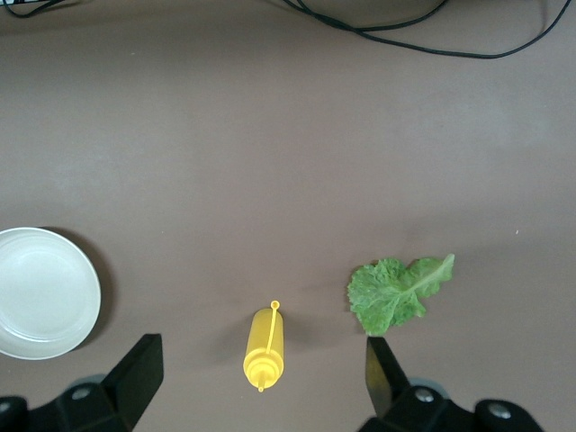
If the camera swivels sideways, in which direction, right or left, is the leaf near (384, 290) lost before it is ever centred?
left
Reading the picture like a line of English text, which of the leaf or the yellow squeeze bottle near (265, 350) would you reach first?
the yellow squeeze bottle
